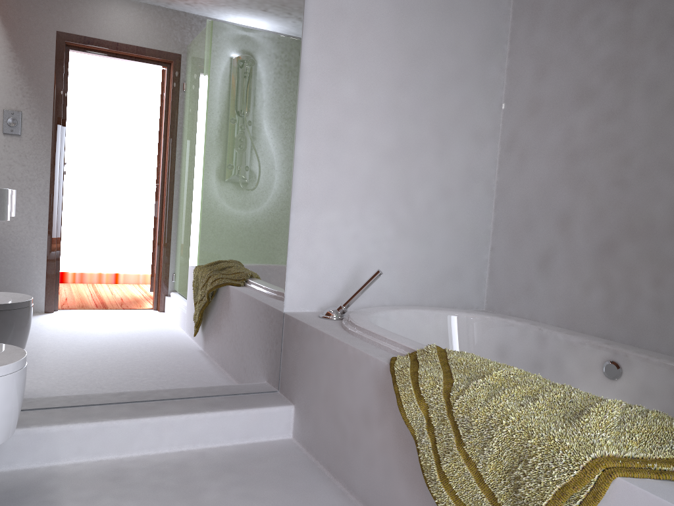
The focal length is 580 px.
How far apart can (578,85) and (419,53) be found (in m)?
0.67

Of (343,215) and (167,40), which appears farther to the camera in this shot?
(343,215)

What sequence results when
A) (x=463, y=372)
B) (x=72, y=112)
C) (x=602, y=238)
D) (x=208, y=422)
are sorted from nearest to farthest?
(x=463, y=372), (x=72, y=112), (x=208, y=422), (x=602, y=238)

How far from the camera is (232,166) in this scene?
2191 millimetres

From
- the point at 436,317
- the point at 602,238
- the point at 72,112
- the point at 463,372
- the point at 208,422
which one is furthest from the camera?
the point at 436,317

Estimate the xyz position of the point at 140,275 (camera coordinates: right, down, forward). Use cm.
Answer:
(-70, 8, 208)

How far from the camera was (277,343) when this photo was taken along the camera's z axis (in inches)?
92.0

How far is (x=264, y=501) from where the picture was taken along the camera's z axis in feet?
5.65

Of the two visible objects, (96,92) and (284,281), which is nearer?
(96,92)

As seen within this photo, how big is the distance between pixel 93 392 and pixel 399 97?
1676mm

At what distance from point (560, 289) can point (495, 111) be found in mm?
903

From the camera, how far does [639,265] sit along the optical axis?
6.91ft

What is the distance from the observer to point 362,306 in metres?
2.52

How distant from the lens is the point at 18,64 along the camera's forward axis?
1854mm

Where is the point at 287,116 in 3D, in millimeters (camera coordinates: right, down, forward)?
(-193, -531, 2271)

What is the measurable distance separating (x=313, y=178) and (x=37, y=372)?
1.22m

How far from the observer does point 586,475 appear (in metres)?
1.01

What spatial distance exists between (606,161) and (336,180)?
3.47 ft

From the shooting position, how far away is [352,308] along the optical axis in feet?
8.21

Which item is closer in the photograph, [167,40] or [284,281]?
[167,40]

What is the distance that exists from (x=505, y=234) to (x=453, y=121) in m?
0.58

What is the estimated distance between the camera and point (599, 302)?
2.25 m

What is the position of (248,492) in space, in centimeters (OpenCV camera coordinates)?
(-27, 73, 177)
